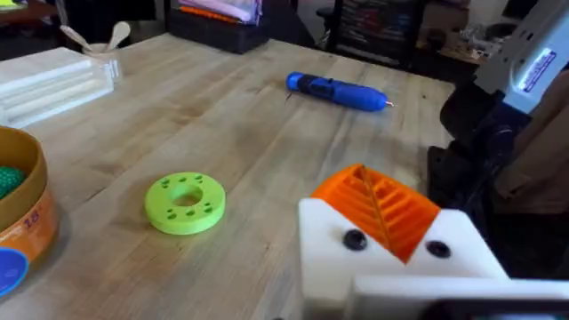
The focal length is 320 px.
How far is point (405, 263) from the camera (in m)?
0.107
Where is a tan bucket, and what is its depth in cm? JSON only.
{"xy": [21, 221], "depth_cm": 25.9}
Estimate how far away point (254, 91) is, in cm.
69.2
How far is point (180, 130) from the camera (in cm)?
53.4
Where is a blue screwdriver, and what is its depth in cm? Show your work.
Pixel: (338, 91)
Opposite edges: (336, 103), (341, 81)
Size in pixels = √((341 − 336)² + (103 − 81)²) = 23 px
Physical size ≈ 4.6 cm
Depth = focal length × physical size / size in pixels = 320 × 4.6 / 23 = 64.0 cm
